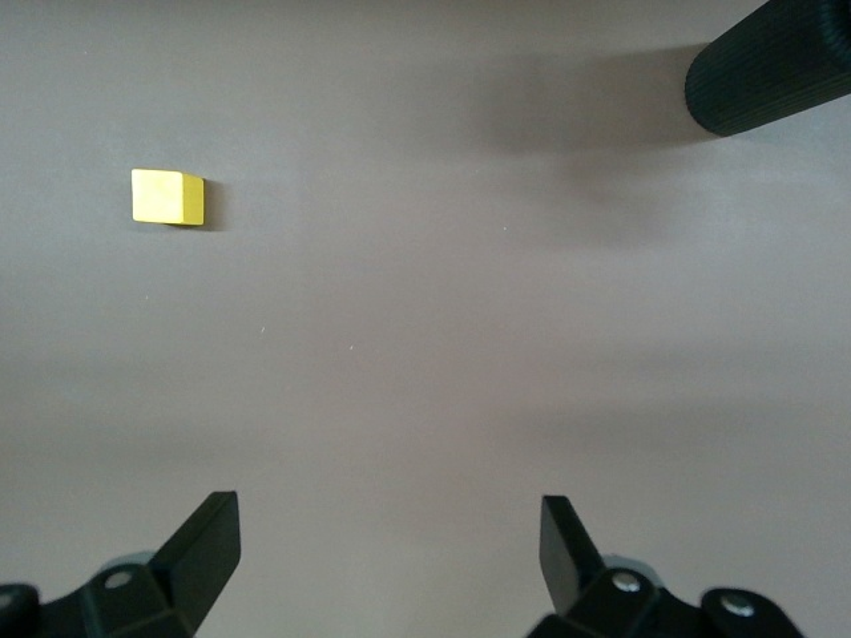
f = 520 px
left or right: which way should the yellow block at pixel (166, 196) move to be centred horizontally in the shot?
right
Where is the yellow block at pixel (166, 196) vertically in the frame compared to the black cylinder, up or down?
down
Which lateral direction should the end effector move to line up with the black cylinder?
right
